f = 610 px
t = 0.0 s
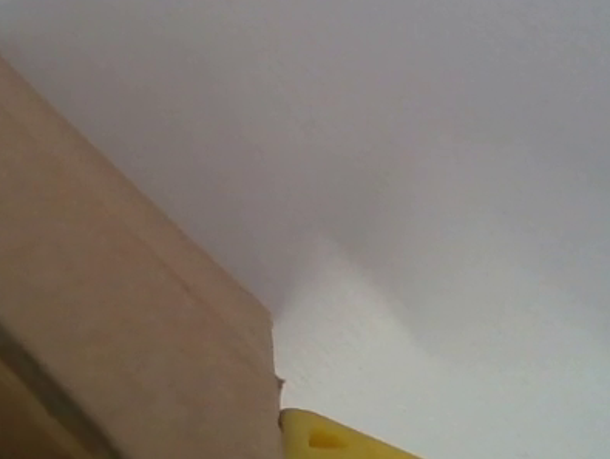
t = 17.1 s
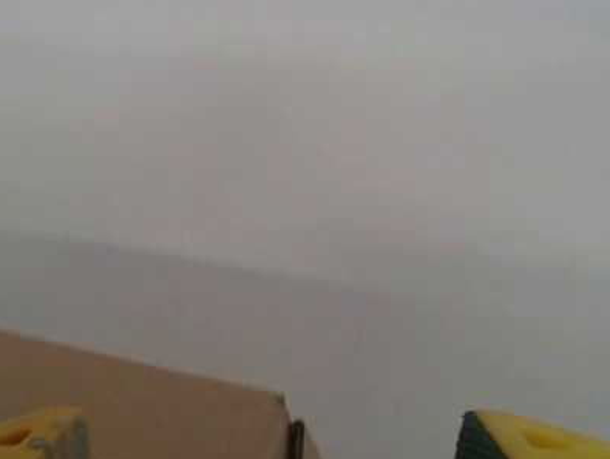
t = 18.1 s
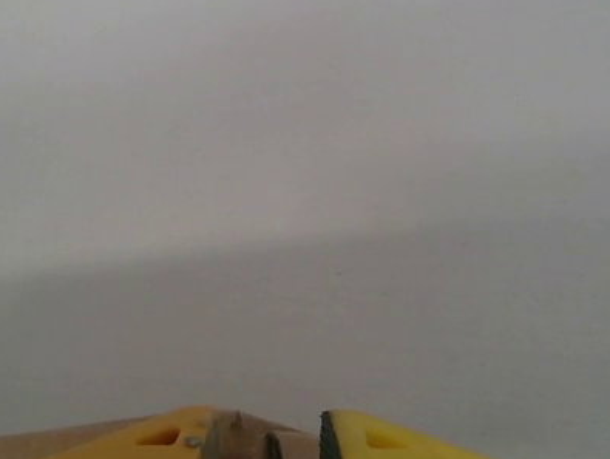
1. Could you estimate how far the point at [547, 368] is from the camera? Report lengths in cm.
18.0
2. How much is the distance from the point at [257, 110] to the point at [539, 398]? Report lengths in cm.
14.4
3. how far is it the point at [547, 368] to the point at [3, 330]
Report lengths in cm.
20.9
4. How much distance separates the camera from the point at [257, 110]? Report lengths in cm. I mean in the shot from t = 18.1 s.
24.1
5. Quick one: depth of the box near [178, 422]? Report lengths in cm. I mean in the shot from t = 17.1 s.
13.8
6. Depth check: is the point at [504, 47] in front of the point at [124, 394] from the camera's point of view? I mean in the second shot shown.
no
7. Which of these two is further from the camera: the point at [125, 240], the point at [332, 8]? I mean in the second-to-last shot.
point at [332, 8]
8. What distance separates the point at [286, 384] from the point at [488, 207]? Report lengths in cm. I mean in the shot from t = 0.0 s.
8.9
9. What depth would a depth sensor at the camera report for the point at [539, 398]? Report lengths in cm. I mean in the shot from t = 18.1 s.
17.8
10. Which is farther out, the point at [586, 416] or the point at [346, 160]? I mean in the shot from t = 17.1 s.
point at [346, 160]
